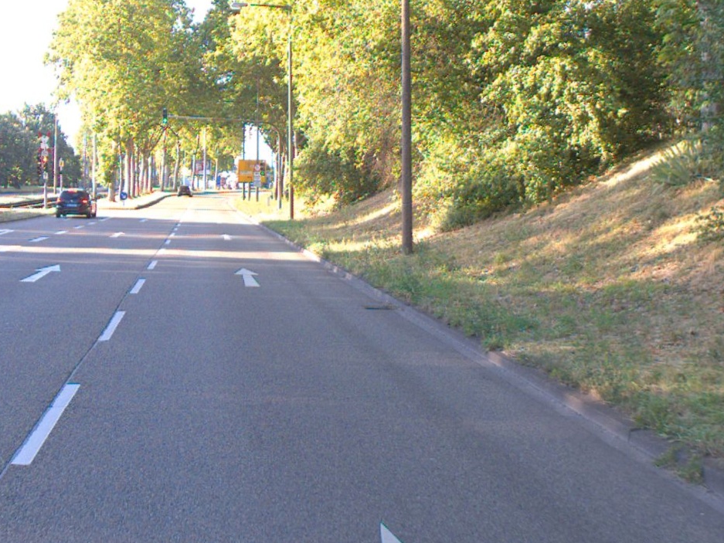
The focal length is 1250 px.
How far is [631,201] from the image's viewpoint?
71.2ft

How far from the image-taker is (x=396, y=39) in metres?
30.6

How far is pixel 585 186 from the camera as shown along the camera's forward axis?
1057 inches

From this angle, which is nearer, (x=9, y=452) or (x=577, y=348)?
(x=9, y=452)

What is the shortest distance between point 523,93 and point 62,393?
2003cm

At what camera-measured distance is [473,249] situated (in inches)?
928

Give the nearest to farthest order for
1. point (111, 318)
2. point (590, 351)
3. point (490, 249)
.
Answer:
point (590, 351), point (111, 318), point (490, 249)

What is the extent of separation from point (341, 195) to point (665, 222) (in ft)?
129

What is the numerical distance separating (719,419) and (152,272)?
17.0 metres

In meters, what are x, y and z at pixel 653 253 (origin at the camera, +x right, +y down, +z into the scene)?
(4.10, -0.26, 18.13)

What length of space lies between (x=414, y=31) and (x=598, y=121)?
5456mm

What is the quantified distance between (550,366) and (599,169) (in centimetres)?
1796

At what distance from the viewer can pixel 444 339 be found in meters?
13.7

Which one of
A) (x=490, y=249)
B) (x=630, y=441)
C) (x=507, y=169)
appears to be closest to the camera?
(x=630, y=441)

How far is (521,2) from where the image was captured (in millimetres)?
28465

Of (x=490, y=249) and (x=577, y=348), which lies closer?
(x=577, y=348)

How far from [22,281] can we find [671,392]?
14.1 metres

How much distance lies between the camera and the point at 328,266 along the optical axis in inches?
1041

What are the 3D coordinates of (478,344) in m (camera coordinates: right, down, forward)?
(1.18, 0.70, 13.00)

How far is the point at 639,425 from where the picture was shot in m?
8.34

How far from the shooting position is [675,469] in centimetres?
746

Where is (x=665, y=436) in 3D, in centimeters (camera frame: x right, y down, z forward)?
(185, 96, 795)

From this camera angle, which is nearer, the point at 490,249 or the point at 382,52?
the point at 490,249
